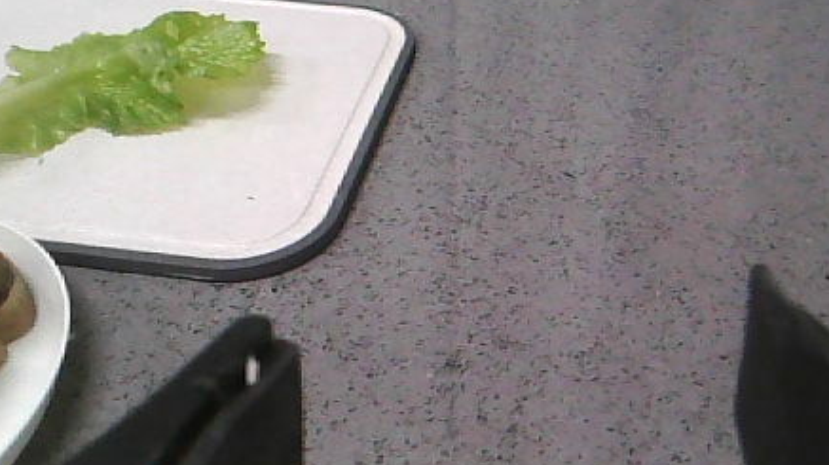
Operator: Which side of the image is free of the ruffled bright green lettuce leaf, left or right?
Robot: right
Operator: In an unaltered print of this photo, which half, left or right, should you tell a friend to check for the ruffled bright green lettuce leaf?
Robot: left
